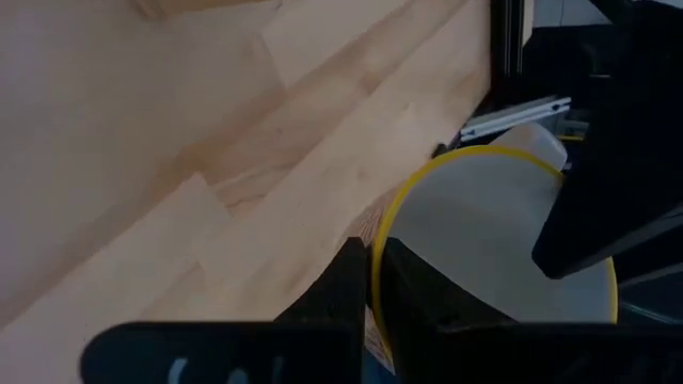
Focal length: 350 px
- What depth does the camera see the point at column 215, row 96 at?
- From the lens, the point at column 215, row 96 is about 20.0 centimetres away.
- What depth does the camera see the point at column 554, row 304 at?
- From the lens, the point at column 554, row 304 is about 13.3 centimetres away.
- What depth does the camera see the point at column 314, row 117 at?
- From the lens, the point at column 314, row 117 is about 26.6 centimetres away.
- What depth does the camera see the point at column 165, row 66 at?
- From the lens, the point at column 165, row 66 is about 17.6 centimetres away.
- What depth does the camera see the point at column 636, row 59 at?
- From the lens, the point at column 636, row 59 is about 9.5 centimetres away.
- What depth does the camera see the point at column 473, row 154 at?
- From the lens, the point at column 473, row 154 is about 12.5 centimetres away.
